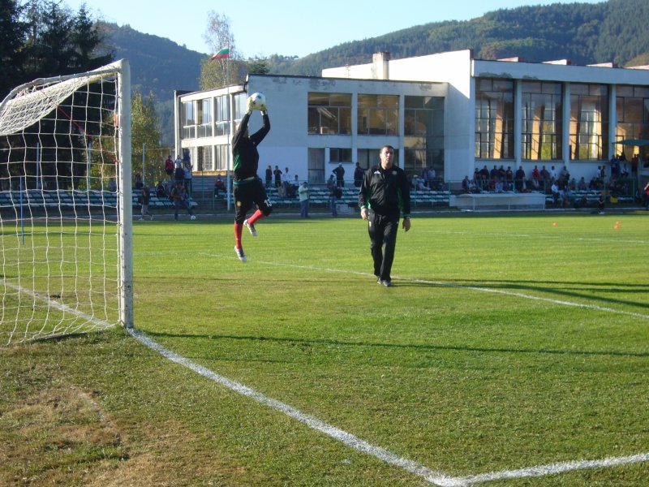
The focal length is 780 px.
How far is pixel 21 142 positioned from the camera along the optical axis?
39219 mm

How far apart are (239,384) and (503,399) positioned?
7.04 ft

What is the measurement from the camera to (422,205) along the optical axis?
171 feet

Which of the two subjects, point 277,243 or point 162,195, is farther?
point 162,195

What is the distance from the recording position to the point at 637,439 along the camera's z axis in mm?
5160

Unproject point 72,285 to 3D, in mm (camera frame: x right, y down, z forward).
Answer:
(-4032, 669, 12500)

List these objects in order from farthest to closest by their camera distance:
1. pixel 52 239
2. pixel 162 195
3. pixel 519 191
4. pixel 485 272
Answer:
pixel 519 191 > pixel 162 195 > pixel 52 239 > pixel 485 272

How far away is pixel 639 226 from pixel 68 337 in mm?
26803

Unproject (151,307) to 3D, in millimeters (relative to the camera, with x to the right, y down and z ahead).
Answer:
(-2294, 844, 10344)

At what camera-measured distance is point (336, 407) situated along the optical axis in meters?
5.88

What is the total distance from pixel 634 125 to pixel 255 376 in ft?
224

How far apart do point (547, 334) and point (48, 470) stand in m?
5.70

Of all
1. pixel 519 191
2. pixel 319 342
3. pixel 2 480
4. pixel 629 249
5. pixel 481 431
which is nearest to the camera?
pixel 2 480

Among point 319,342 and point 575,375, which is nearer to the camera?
point 575,375

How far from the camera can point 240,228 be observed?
13.5m

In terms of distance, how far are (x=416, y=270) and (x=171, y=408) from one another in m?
9.46

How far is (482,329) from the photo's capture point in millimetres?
8953

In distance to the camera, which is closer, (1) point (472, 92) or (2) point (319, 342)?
(2) point (319, 342)

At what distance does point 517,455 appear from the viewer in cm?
488

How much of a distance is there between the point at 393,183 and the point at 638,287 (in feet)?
13.9

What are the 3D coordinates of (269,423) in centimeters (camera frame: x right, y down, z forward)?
(-39, 127, 552)

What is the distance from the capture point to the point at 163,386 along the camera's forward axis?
253 inches

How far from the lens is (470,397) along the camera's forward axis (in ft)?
20.2
